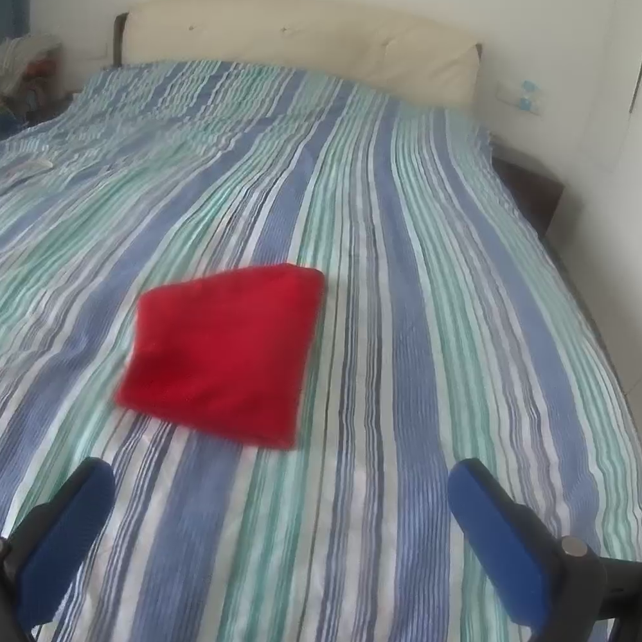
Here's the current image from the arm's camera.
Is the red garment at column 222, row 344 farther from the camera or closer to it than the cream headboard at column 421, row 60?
Closer.
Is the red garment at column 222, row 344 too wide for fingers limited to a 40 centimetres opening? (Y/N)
N.
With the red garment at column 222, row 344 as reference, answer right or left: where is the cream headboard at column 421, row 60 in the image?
Right.
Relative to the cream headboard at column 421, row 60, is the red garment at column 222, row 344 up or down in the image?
Down.
